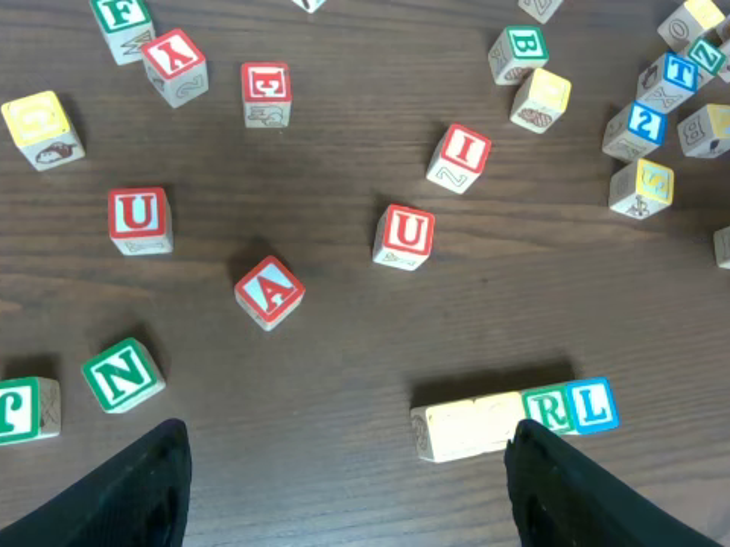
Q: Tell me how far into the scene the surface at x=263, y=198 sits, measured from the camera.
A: ~32.6 centimeters
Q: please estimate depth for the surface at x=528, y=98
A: ~36.1 centimeters
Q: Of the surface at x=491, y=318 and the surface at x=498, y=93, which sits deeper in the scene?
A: The surface at x=498, y=93
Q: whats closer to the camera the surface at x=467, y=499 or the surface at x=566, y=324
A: The surface at x=467, y=499
